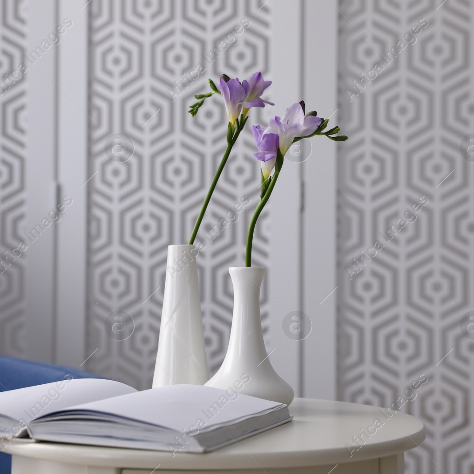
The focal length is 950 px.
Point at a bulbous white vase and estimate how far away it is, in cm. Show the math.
Position in the image: (249, 344)
Edge pixels: (241, 266), (255, 396)
Apparent size = sqrt((255 - 241)**2 + (396 - 266)**2) = 131 px
Physical size ~ 13.7 cm
Distance = focal length * physical size / apparent size = 950 * 13.7 / 131 = 99.4 cm
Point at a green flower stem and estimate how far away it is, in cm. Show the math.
Position in the image: (217, 175)
Edge pixels: (189, 244), (244, 116)
Apparent size = sqrt((244 - 189)**2 + (244 - 116)**2) = 139 px
Physical size ~ 15.4 cm
Distance = focal length * physical size / apparent size = 950 * 15.4 / 139 = 105.3 cm
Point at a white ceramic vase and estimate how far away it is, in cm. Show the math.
Position in the image: (181, 323)
Edge pixels: (180, 383), (183, 245)
Apparent size = sqrt((183 - 180)**2 + (383 - 245)**2) = 138 px
Physical size ~ 15.1 cm
Distance = focal length * physical size / apparent size = 950 * 15.1 / 138 = 103.9 cm
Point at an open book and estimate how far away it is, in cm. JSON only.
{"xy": [97, 416], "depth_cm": 83.9}
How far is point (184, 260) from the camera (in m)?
1.04
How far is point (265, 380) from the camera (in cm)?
98.7
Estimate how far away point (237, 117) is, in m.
1.04
